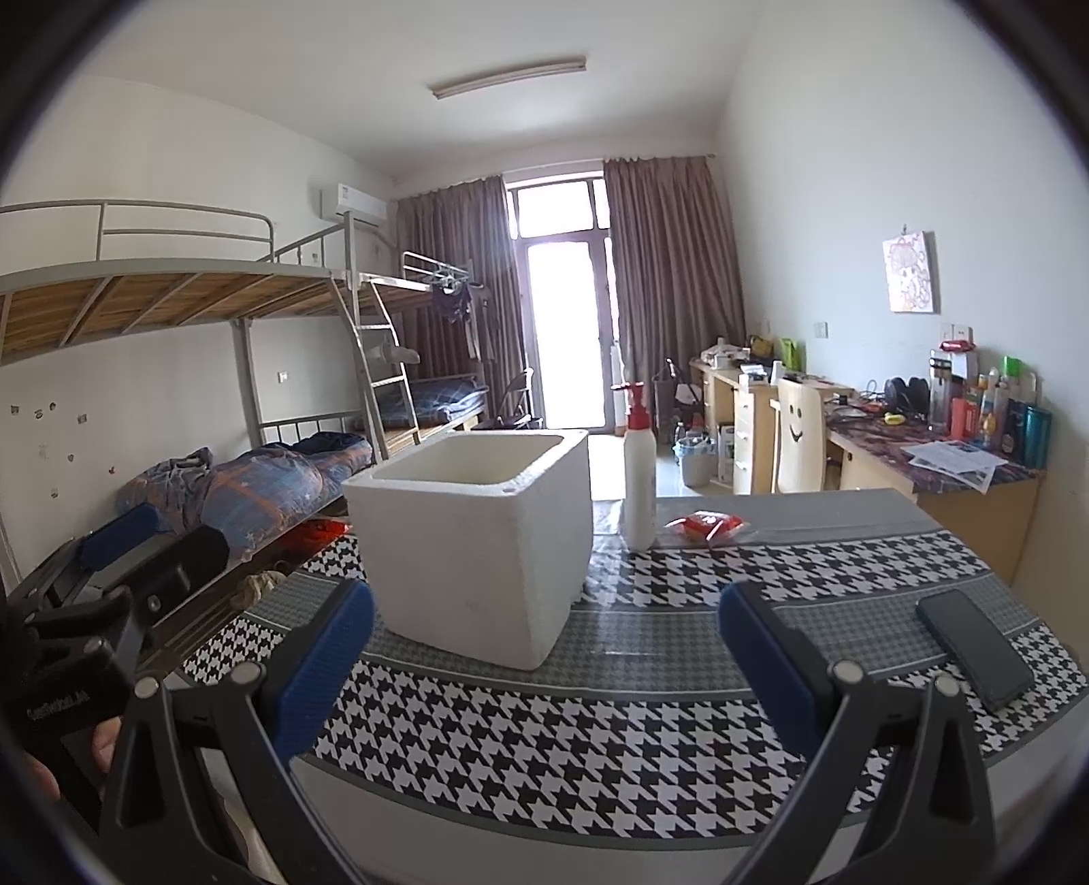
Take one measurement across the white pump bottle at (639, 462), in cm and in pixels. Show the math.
Actual size: about 20.0 cm
Edges: (637, 551), (641, 382)
Size in pixels = sqrt((641 - 637)^2 + (551 - 382)^2) = 169 px
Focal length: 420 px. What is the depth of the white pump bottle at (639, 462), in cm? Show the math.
Depth = focal length * actual size / size in pixels = 420 * 20.0 / 169 = 49.7 cm
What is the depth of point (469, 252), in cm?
370.2
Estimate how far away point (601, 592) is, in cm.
42.1
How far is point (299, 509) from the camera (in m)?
1.331
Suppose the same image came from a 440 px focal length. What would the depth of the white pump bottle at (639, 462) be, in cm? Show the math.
Depth = focal length * actual size / size in pixels = 440 * 20.0 / 169 = 52.1 cm
